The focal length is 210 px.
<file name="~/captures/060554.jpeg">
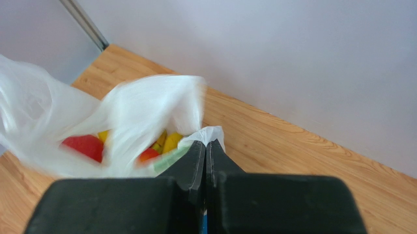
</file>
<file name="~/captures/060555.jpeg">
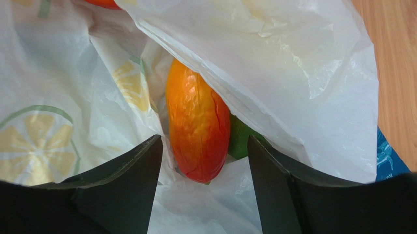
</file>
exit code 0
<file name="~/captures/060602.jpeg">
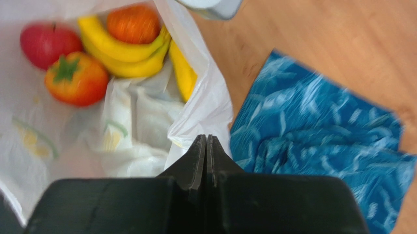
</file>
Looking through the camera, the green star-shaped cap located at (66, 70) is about 29cm away.
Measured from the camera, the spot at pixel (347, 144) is 34cm away.
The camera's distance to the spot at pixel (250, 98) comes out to 37cm.
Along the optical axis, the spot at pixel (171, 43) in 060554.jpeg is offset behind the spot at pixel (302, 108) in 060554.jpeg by 8cm.
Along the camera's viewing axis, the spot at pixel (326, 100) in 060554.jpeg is 35cm out.
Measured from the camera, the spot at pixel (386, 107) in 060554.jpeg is 30cm away.
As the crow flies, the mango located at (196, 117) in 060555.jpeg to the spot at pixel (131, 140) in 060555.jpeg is 6cm.
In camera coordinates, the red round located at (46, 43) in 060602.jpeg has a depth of 30cm.
